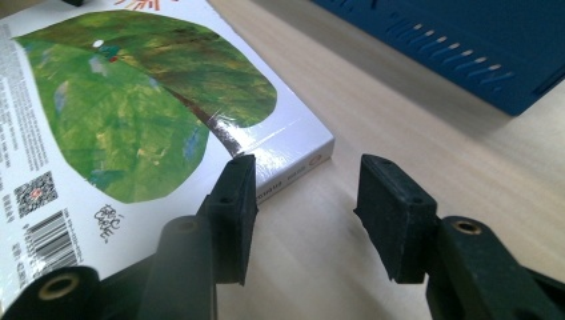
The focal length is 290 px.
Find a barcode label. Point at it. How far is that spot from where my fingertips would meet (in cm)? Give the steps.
Where the fingertips would meet: pixel (304, 181), depth ≈ 11.2 cm
Barcode label: pixel (48, 236), depth ≈ 9.1 cm
Forward = object depth - fingertip depth = 9.1 - 11.2 = -2.1 cm
Right of the fingertips ≈ -8.3 cm
Down from the fingertips ≈ 1.6 cm
Total distance = sqrt(forward^2 + right^2 + down^2) = sqrt((-2.1)^2 + (-8.3)^2 + 1.6^2) = 8.7 cm
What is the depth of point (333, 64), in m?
0.157
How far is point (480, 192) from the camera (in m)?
0.122
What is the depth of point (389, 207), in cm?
7.7
